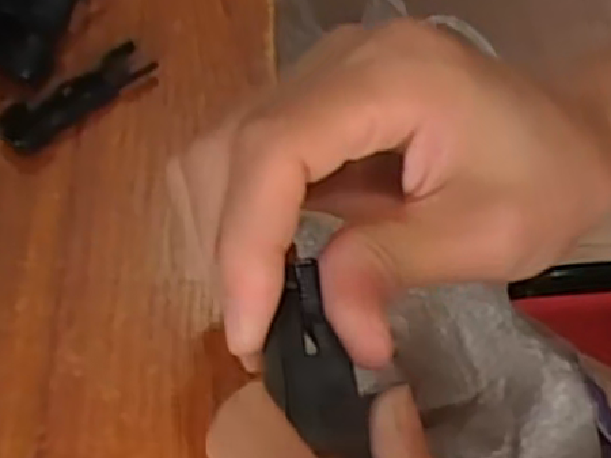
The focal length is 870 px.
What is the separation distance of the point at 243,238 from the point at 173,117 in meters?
0.13

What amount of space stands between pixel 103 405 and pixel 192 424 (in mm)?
24

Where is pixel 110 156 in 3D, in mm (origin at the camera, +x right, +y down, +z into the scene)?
(-63, -23, 283)

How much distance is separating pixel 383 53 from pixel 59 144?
13.8cm

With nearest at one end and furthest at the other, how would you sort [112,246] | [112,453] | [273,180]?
[273,180] < [112,453] < [112,246]

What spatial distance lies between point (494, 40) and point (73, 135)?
110.4cm

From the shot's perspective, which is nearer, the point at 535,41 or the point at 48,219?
the point at 48,219

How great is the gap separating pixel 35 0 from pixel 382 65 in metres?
0.16

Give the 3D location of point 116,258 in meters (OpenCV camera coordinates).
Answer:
(-0.057, 0.009, 0.262)

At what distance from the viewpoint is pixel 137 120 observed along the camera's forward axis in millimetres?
289

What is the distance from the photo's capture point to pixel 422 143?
189 mm

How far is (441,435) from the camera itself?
364 mm

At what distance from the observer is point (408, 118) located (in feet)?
0.60

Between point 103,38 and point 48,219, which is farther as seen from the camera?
point 103,38

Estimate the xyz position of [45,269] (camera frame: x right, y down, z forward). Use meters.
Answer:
(-0.077, 0.012, 0.257)

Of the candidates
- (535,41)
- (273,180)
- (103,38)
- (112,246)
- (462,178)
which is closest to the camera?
(273,180)

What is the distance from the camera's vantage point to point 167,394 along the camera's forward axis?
240mm

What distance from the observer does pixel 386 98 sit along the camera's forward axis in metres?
0.18

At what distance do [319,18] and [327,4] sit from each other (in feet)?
0.05

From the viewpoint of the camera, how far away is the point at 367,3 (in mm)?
853

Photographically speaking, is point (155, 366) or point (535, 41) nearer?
point (155, 366)

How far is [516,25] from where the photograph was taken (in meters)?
1.29

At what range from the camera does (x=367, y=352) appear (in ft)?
0.57
